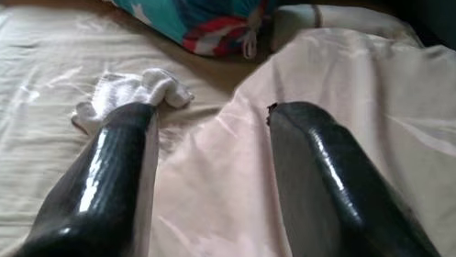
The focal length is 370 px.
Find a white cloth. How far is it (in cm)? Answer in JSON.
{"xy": [156, 86], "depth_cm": 61.8}
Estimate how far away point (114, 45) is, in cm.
76.2
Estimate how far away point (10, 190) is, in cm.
51.4
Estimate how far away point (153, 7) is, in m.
0.69
